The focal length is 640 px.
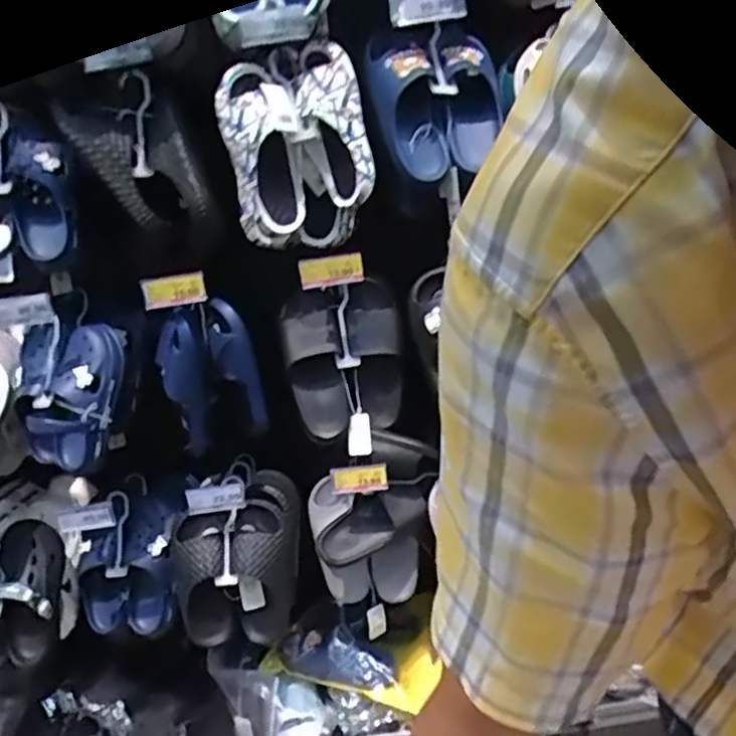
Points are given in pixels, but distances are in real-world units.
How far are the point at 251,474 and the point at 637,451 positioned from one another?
1.18 metres

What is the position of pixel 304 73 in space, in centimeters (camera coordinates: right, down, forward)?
(-9.6, -44.4, 96.0)

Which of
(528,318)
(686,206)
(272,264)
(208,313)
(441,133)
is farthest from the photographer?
(272,264)

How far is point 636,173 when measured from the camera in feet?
0.63

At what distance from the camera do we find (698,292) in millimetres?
197

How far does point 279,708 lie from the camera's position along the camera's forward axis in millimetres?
1293

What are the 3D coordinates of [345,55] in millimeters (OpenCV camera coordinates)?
(-33, -461, 938)

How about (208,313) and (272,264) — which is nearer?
(208,313)

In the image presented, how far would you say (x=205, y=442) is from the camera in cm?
132.0

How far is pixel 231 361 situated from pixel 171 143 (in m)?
0.37

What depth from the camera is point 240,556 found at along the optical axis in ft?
3.80

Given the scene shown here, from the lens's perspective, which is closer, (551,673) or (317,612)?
(551,673)

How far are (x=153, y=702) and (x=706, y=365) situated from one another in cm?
162.6

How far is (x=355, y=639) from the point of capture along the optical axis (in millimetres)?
1362

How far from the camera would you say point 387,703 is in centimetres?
130.0

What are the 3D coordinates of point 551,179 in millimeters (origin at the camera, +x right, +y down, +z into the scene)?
(59, -60, 204)

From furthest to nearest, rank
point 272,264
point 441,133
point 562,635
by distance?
point 272,264 > point 441,133 > point 562,635

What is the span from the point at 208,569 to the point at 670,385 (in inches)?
43.62

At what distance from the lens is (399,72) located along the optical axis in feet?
3.12

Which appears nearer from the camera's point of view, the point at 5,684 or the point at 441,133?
the point at 441,133

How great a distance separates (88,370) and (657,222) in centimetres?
102.6

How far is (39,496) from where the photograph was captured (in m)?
1.38

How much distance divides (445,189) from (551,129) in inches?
33.75
